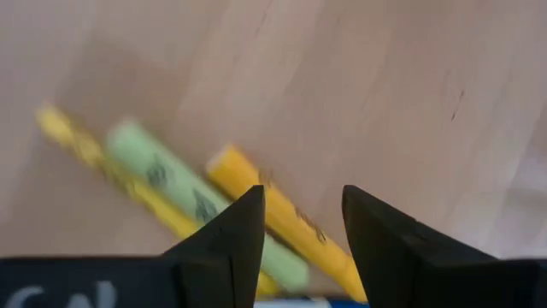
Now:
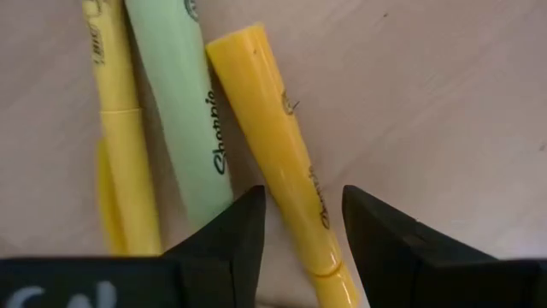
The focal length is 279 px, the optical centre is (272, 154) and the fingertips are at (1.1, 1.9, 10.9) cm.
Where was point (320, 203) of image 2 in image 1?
[312, 229]
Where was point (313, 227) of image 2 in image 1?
[313, 244]
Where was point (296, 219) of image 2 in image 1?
[298, 242]
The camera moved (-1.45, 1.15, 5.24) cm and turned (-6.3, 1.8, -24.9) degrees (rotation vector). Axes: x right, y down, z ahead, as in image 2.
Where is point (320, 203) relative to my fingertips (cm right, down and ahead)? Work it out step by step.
In image 1: (312, 229)
Lens distortion: small
With the camera's turn undone = (312, 229) rotated by (6.3, -1.8, 24.9) degrees = (275, 205)
Shift in x = 275 − 320 = -45 px
Pixels from centre = 275 − 272 = 3 px
Depth = (focal length × move right − pixels from centre × move ahead) ÷ shift = (279 × (-1.45) − 3 × 5.24) ÷ (-45) = (-404.55 − 15.72) ÷ (-45) = -420.27 ÷ (-45) = 9.3 cm
Right of the camera = (x − centre x) × depth ÷ focal length = (320 − 272) × 9.3 ÷ 279 = 1.6 cm
Down from the camera = (y − centre y) × depth ÷ focal length = (203 − 154) × 9.3 ÷ 279 = 1.6 cm
Offset = (right, down, depth) − fingertips = (1.6, 1.6, 9.3) − (1.1, 1.9, 10.9) = (0.5, -0.3, -1.6) cm
Would the fingertips close on that exact spot? yes
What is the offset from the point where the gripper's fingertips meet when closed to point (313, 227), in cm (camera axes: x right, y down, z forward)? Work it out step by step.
In image 1: (313, 244)
Lens distortion: small
With the camera's turn undone = (313, 244) rotated by (6.3, -1.8, 24.9) degrees = (269, 219)
Shift in x = 269 − 313 = -44 px
Pixels from centre = 269 − 272 = -3 px
Depth = (focal length × move right − pixels from centre × move ahead) ÷ shift = (279 × (-1.45) − (-3) × 5.24) ÷ (-44) = (-404.55 − (-15.72)) ÷ (-44) = -388.83 ÷ (-44) = 8.8 cm
Right of the camera = (x − centre x) × depth ÷ focal length = (313 − 272) × 8.8 ÷ 279 = 1.3 cm
Down from the camera = (y − centre y) × depth ÷ focal length = (227 − 154) × 8.8 ÷ 279 = 2.3 cm
Offset = (right, down, depth) − fingertips = (1.3, 2.3, 8.8) − (1.1, 1.9, 10.9) = (0.2, 0.4, -2.1) cm
Would the fingertips close on that exact spot? yes
